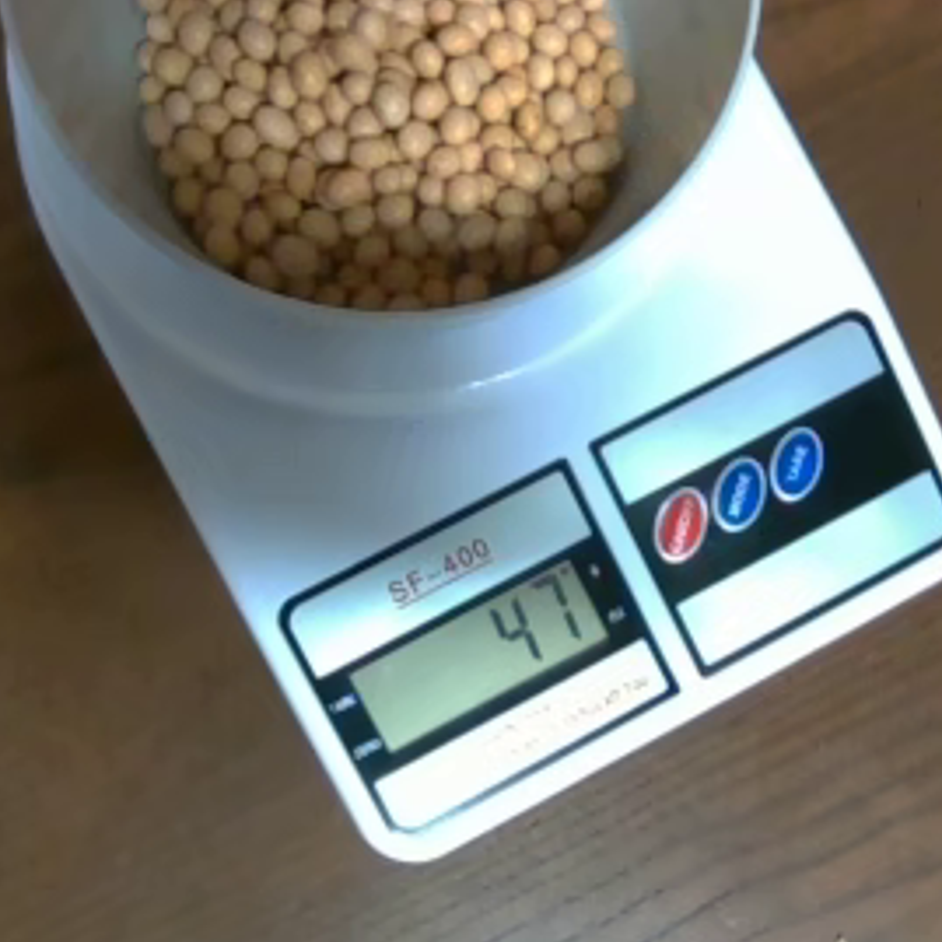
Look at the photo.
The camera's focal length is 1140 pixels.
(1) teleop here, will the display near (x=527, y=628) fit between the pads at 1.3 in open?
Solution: yes
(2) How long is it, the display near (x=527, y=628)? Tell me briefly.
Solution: Probably 2.0 in.
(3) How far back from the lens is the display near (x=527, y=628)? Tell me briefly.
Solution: Somewhere near 9.4 in.
